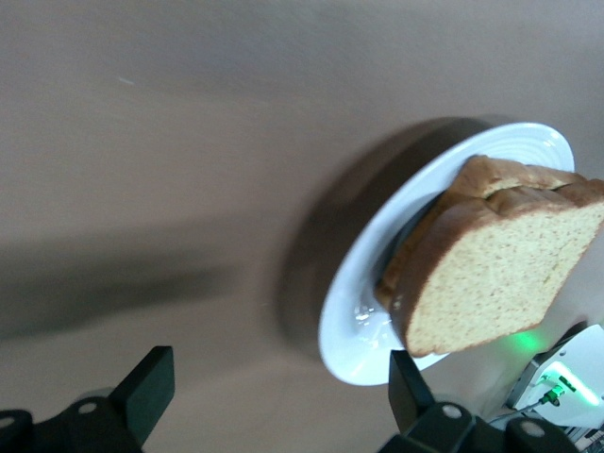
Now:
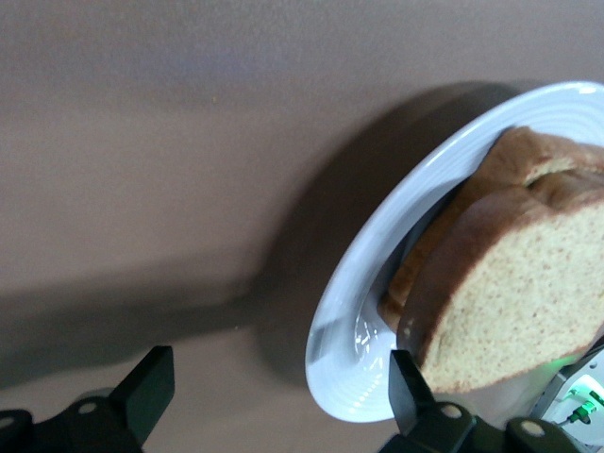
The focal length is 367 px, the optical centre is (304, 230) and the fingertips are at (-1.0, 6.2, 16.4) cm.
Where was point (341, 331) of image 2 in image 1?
[346, 308]
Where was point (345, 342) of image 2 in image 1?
[349, 317]
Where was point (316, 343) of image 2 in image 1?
[327, 317]
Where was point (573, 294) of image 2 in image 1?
[521, 279]
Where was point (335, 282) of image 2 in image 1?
[343, 269]
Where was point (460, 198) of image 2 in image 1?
[438, 206]
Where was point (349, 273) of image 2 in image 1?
[354, 261]
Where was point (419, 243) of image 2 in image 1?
[407, 239]
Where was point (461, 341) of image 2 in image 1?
[437, 312]
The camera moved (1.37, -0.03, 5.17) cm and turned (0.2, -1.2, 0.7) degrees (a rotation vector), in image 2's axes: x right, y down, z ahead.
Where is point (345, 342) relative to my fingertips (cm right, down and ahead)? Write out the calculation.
Match in image 1: (349, 317)
Lens distortion: small
With the camera's turn undone = (349, 317) rotated by (-0.2, 1.2, -0.7) degrees = (358, 318)
Disparity in y = 318 - 342 = -24 px
Pixels from centre = 318 - 230 = 88 px
Depth = (focal length · move down - pixels from centre · move ahead) / disparity = (367 · (-0.03) - 88 · 5.17) / (-24) = (-11.01 - 454.96) / (-24) = -465.97 / (-24) = 19.4 cm
Right of the camera = (x - centre x) · depth / focal length = (345 - 304) · 19.4 / 367 = 2.2 cm
Down from the camera = (y - centre y) · depth / focal length = (342 - 230) · 19.4 / 367 = 5.9 cm
Offset = (right, down, depth) - fingertips = (2.2, 5.9, 19.4) - (-1.0, 6.2, 16.4) = (3.2, -0.3, 3.0) cm
Between the fingers? no
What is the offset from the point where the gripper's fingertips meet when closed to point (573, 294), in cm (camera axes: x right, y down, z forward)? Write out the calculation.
Match in image 1: (521, 279)
Lens distortion: small
With the camera's turn undone = (521, 279) rotated by (-0.2, 1.2, -0.7) degrees = (532, 278)
Disparity in x = 532 - 573 = -41 px
Pixels from centre = 532 - 304 = 228 px
Depth = (focal length · move right - pixels from centre · move ahead) / disparity = (367 · 1.37 - 228 · 5.17) / (-41) = (502.79 - 1178.76) / (-41) = -675.97 / (-41) = 16.5 cm
Right of the camera = (x - centre x) · depth / focal length = (573 - 304) · 16.5 / 367 = 12.1 cm
Down from the camera = (y - centre y) · depth / focal length = (294 - 230) · 16.5 / 367 = 2.9 cm
Offset = (right, down, depth) - fingertips = (12.1, 2.9, 16.5) - (-1.0, 6.2, 16.4) = (13.1, -3.3, 0.1) cm
Between the fingers? no
